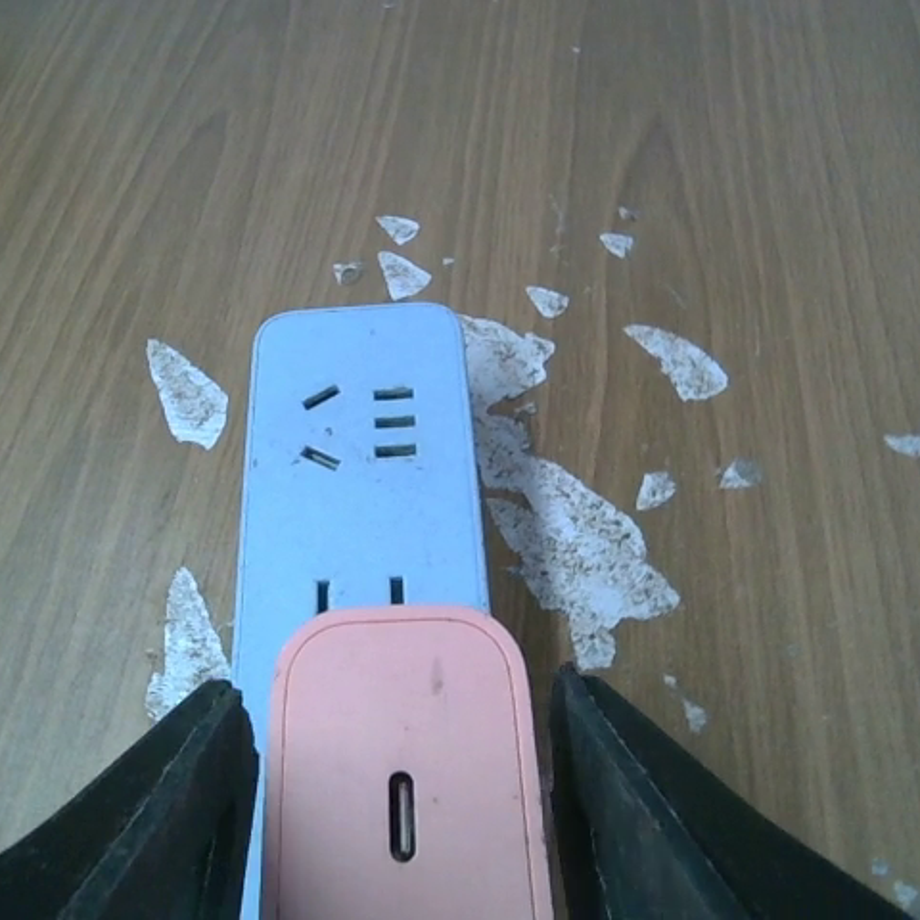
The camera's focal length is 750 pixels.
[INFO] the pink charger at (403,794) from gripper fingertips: 2.1 cm
